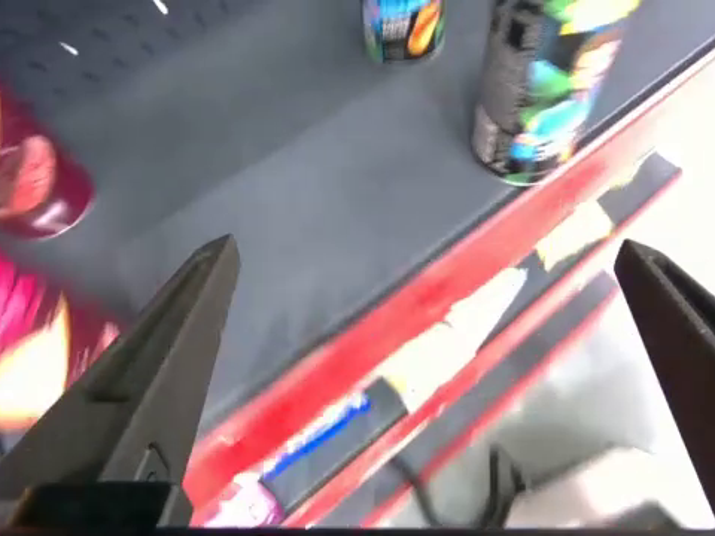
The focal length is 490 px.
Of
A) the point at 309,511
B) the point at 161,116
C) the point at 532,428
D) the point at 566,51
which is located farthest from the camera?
the point at 532,428

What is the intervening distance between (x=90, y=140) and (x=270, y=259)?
7.66 inches

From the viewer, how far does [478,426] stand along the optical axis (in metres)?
1.075

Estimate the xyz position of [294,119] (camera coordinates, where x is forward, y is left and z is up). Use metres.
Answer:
(0.372, 0.047, 0.112)

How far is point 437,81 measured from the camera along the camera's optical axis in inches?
14.64

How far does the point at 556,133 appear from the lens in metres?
0.278

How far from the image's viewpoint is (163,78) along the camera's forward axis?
1.368ft

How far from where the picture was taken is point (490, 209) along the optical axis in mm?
310

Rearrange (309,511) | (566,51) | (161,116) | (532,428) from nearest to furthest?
(566,51) → (161,116) → (309,511) → (532,428)

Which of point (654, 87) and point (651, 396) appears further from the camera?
point (651, 396)

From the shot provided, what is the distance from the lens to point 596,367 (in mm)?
1173

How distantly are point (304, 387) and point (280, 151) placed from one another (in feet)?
0.578

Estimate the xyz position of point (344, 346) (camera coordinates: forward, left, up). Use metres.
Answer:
(0.279, 0.006, -0.045)

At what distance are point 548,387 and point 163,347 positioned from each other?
3.977 feet

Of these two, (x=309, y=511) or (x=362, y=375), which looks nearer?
(x=362, y=375)

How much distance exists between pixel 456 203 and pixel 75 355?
0.741 feet

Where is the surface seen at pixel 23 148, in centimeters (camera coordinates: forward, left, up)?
(29.9, 19.6, 7.1)

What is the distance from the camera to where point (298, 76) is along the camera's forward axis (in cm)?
39.6

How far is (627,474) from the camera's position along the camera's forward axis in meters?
1.056

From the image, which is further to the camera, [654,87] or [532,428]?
[532,428]

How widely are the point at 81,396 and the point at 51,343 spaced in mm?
140

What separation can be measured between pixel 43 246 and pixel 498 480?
1.029 meters

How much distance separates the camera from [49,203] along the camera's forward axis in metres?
0.325
